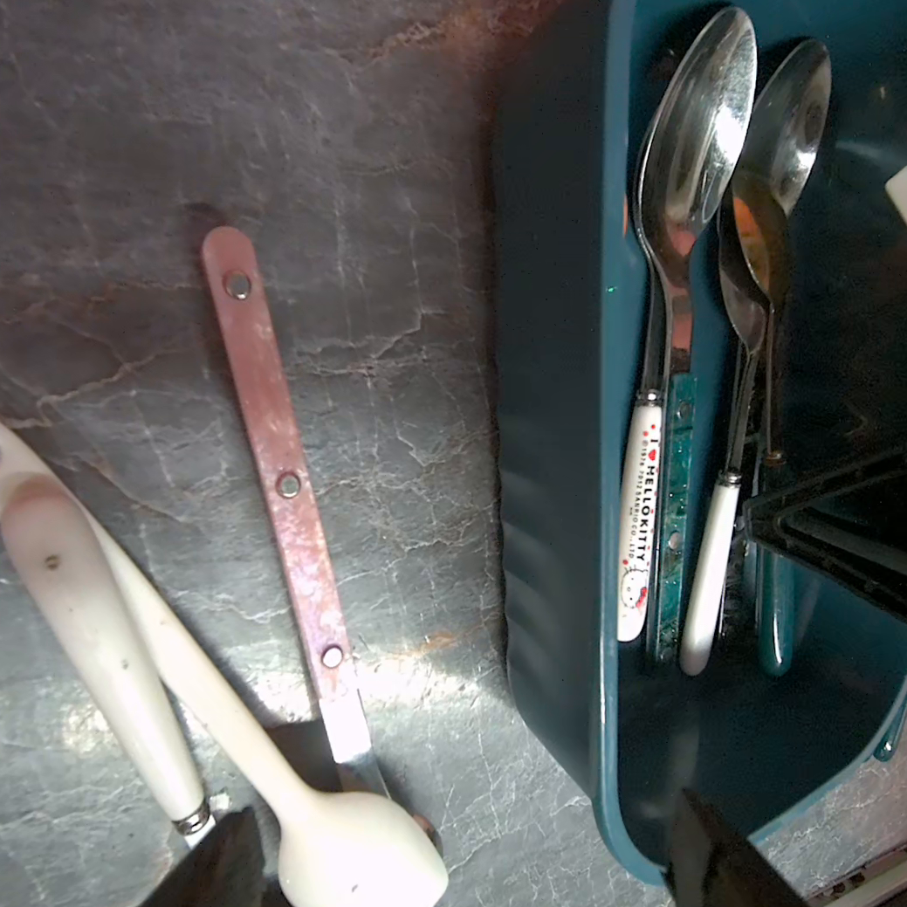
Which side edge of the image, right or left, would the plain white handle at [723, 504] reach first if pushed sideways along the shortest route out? right
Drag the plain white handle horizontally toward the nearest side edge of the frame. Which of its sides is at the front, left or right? right
